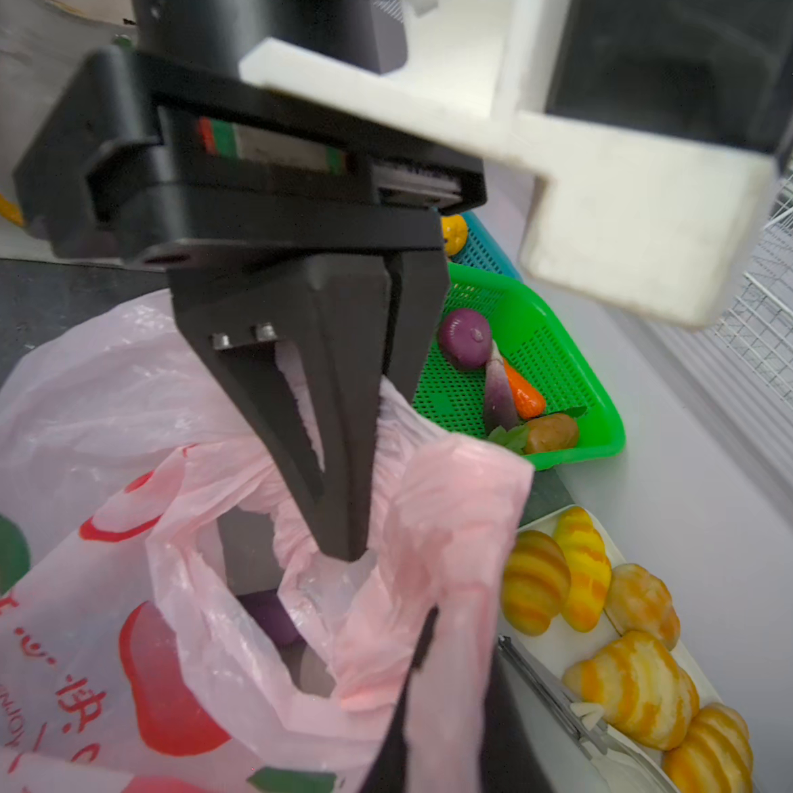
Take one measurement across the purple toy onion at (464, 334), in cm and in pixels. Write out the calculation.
Physical span ≈ 7.2 cm
Edges: (460, 309), (470, 369)
Span in pixels = √((470 − 460)² + (369 − 309)²) = 61 px
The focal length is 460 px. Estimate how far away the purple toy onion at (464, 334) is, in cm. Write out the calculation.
Depth = focal length × physical span ÷ span in pixels = 460 × 7.2 ÷ 61 = 54.3 cm
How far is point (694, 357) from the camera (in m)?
0.515
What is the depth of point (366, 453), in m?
0.111
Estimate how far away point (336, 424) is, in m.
0.105
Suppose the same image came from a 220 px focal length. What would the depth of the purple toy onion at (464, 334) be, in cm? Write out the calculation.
Depth = focal length × physical span ÷ span in pixels = 220 × 7.2 ÷ 61 = 26.0 cm
